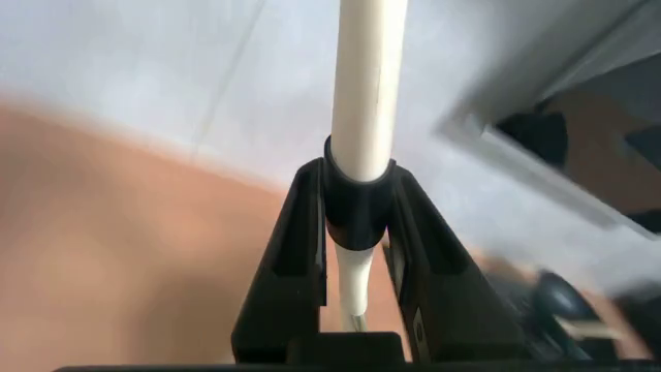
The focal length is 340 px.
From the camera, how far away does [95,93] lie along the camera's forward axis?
61.2 cm

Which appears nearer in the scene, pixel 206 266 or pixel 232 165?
pixel 206 266

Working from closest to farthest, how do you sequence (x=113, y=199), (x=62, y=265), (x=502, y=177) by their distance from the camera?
1. (x=62, y=265)
2. (x=113, y=199)
3. (x=502, y=177)

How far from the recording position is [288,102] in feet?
2.223

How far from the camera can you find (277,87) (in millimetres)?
648

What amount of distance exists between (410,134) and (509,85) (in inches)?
8.73

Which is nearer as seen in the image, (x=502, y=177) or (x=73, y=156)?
(x=73, y=156)

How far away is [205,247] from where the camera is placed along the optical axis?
23.66 inches

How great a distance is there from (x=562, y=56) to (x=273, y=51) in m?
0.549

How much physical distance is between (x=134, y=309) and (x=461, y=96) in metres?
0.683

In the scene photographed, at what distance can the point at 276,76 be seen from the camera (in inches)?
24.83

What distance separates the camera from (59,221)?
486mm

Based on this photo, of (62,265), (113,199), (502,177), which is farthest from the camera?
(502,177)

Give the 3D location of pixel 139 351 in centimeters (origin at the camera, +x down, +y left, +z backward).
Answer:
(21.5, 25.2, -44.6)

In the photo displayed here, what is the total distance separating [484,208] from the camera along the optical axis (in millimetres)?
720

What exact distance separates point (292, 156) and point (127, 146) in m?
0.336

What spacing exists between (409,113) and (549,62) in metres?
0.283

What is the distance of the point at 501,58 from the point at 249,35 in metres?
0.468

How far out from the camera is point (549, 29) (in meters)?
0.594

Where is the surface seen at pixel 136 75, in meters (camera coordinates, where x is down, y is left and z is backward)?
(-0.206, 0.342, -0.596)

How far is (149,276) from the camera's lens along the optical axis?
20.24 inches

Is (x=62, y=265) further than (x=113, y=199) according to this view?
No

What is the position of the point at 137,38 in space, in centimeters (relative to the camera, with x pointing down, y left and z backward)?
(-25.0, 31.3, -54.7)
